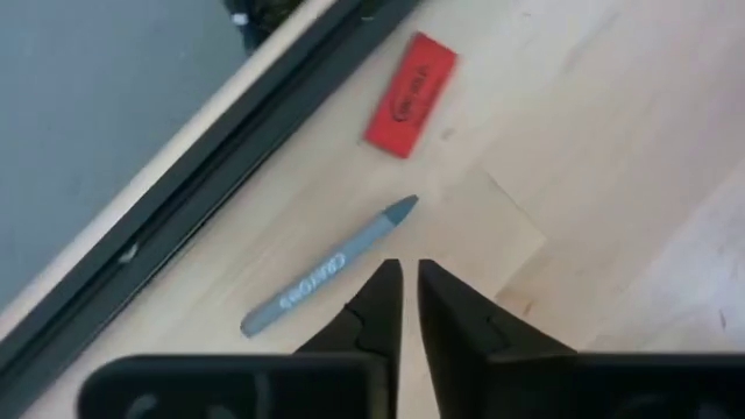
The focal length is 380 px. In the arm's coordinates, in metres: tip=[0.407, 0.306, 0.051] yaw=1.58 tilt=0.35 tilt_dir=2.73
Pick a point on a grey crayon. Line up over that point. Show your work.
Grey crayon: pixel (330, 267)
Where the gripper would land: (384, 255)
Offset right in the image ≈ -0.023 m
Offset up in the image ≈ -0.004 m
Image right, in the arm's axes = (cos(yaw), sin(yaw)) = (cos(1.58), sin(1.58)) = (-0.009, 1.000)
Image up, in the arm's axes = (-sin(yaw), cos(yaw)) = (-1.000, -0.009)
Move = offset right × image right + offset up × image up = -0.023 × (-0.009, 1.000) + (-0.004) × (-1.000, -0.009) = (0.004, -0.023) m
Goal = tip + move = (0.407, 0.306) + (0.004, -0.023) = (0.411, 0.283) m
Distance to move = √(0.004² + (-0.023)²) = 0.023 m
Lined up before the move (within 0.02 m)? 0.023 ≥ 0.02, so no
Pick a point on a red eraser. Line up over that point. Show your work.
Red eraser: pixel (410, 94)
Where the gripper would land: (384, 255)
Offset right in the image ≈ 0.010 m
Offset up in the image ≈ 0.064 m
Image right, in the arm's axes = (cos(yaw), sin(yaw)) = (cos(1.58), sin(1.58)) = (-0.009, 1.000)
Image up, in the arm's axes = (-sin(yaw), cos(yaw)) = (-1.000, -0.009)
Move = offset right × image right + offset up × image up = 0.010 × (-0.009, 1.000) + 0.064 × (-1.000, -0.009) = (-0.064, 0.009) m
Goal = tip + move = (0.407, 0.306) + (-0.064, 0.009) = (0.343, 0.315) m
Distance to move = √((-0.064)² + 0.009²) = 0.065 m
Lined up before the move (within 0.02 m)? 0.065 ≥ 0.02, so no
